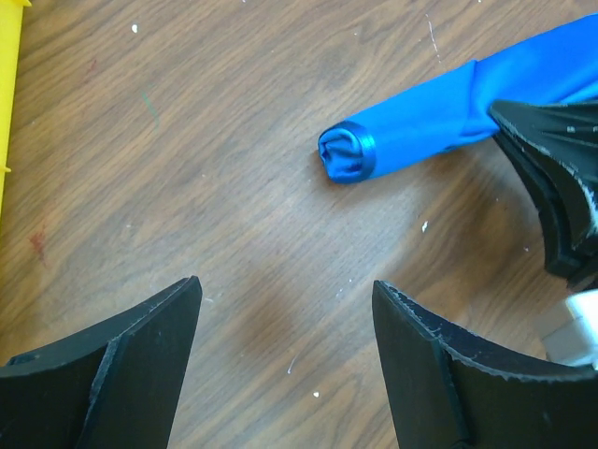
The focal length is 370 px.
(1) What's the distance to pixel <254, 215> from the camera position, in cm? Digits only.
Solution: 27.4
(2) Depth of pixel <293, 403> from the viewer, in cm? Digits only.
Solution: 26.1
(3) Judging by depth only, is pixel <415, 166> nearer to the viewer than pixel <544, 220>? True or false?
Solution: False
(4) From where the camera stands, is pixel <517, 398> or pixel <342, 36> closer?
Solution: pixel <517, 398>
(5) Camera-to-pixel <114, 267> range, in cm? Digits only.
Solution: 25.8
